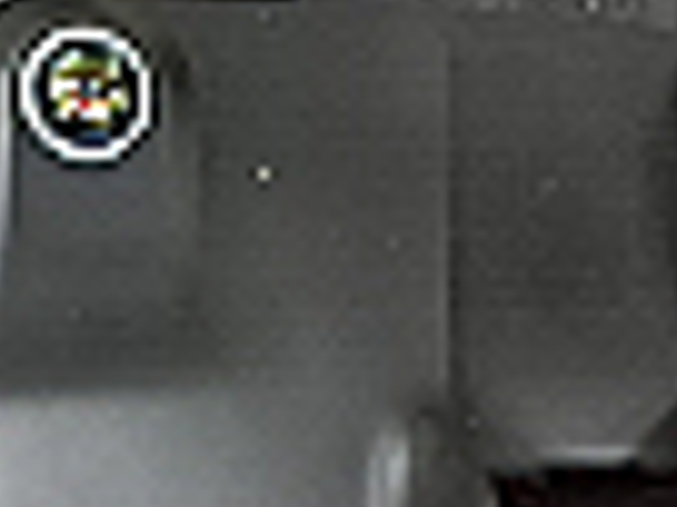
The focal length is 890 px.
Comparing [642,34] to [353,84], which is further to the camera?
[642,34]

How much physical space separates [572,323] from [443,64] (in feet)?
0.516

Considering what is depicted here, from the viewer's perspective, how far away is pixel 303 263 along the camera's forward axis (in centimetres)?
40.9

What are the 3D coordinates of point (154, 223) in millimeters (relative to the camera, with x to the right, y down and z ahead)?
(-80, -13, 383)

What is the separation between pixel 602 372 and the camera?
1.631ft

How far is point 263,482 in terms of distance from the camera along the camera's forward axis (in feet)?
1.285

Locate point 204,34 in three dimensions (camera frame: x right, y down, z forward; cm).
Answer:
(-6.0, -9.6, 40.3)

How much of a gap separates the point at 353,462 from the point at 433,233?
0.116m

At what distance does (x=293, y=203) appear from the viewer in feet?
1.345

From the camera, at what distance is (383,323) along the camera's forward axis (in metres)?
0.422

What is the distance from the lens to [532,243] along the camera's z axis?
496 mm

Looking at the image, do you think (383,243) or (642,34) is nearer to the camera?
(383,243)

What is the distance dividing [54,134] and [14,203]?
0.033 meters

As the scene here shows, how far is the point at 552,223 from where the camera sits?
504 millimetres

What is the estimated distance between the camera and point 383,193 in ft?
1.405

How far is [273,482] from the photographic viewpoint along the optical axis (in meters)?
0.393

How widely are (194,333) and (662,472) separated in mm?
281

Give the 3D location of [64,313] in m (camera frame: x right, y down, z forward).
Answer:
(-0.114, 0.025, 0.364)

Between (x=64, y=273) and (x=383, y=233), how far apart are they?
0.149 m

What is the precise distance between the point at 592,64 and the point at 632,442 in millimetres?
215
